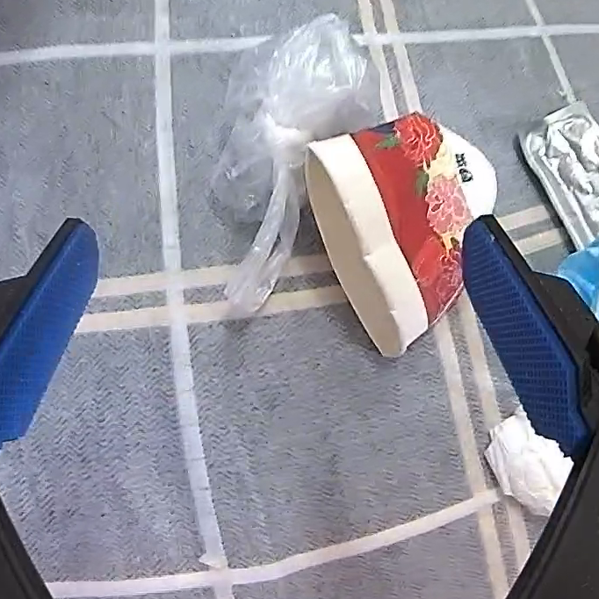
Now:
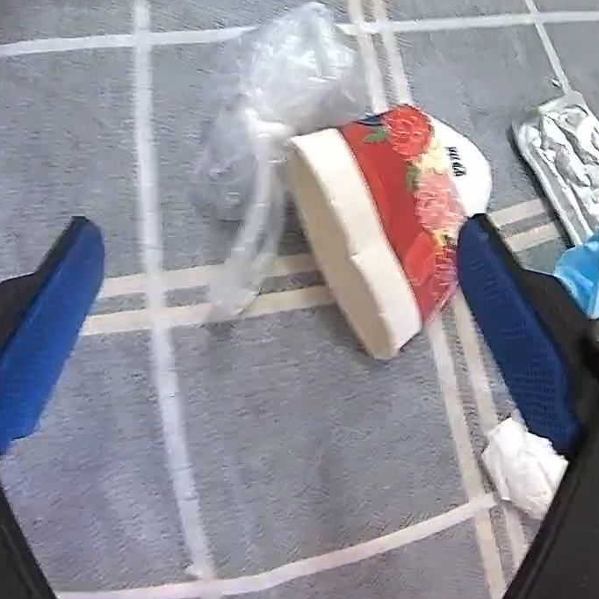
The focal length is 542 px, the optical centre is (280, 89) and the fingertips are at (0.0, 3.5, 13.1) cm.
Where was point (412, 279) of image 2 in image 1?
[420, 280]
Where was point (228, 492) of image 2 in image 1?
[240, 482]
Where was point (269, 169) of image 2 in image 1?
[285, 173]
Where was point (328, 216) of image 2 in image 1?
[342, 219]
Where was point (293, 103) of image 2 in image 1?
[309, 110]
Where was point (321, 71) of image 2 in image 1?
[336, 80]
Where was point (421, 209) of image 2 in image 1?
[430, 213]
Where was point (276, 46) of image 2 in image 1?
[292, 55]
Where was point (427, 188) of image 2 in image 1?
[436, 193]
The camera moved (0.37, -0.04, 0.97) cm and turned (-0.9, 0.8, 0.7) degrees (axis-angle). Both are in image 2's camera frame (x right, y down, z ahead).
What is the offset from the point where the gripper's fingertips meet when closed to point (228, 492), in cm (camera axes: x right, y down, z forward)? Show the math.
In image 1: (240, 482)
Lens distortion: too large to triangulate
Depth ≈ 15.7 cm
Right of the camera ≈ -1.9 cm
Down from the camera ≈ 14.7 cm
Offset = (right, down, depth) - fingertips = (-1.9, 14.7, 15.7) - (0.0, 3.5, 13.1) = (-1.9, 11.2, 2.6) cm
Between the fingers? no
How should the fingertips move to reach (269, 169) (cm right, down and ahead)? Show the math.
In image 1: (285, 173)
Lens distortion: small
Without the rotation = (285, 173) rotated by (0.9, -0.8, -0.7) degrees = (278, 164)
Parallax in x = 278 - 269 = 9 px, too small to triangulate
Depth ≈ 19.7 cm
Right of the camera = (x - centre x) × depth / focal length = (269 - 280) × 19.7 / 542 = -0.4 cm
Down from the camera = (y - centre y) × depth / focal length = (169 - 89) × 19.7 / 542 = 2.9 cm
Offset = (right, down, depth) - fingertips = (-0.4, 2.9, 19.7) - (0.0, 3.5, 13.1) = (-0.4, -0.6, 6.6) cm
Between the fingers? no
